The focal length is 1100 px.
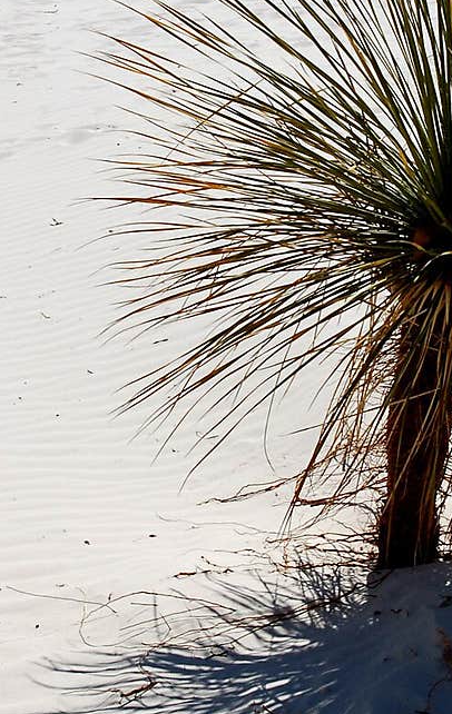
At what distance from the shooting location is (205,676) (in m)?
3.44

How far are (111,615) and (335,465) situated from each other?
1.33 metres

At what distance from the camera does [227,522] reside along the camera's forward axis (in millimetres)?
4689

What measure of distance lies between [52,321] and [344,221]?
3.54m

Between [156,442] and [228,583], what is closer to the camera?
[228,583]

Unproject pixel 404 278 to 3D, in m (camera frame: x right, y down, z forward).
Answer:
(0.50, -0.22, 3.05)

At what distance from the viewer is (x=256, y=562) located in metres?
4.23

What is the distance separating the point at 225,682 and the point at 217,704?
123 millimetres

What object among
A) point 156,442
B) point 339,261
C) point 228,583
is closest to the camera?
point 339,261

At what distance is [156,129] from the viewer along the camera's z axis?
8.37 metres

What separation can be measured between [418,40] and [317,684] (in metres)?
1.90

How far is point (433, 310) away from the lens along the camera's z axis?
276 cm

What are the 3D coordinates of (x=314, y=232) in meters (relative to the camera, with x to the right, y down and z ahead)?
(0.26, -0.36, 3.17)

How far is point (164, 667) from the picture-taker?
356 cm

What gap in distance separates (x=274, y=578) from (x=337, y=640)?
62cm

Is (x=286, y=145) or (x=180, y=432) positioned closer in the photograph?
(x=286, y=145)

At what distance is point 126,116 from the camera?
9085 millimetres

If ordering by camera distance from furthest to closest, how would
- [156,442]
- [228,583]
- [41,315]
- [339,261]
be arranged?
[41,315], [156,442], [228,583], [339,261]

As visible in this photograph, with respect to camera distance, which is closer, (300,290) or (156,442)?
(300,290)

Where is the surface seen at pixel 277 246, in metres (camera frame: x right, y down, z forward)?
(0.15, -0.33, 3.20)

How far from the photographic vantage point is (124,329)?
6.30 m

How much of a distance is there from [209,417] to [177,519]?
960 millimetres

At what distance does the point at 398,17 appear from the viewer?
3311 millimetres
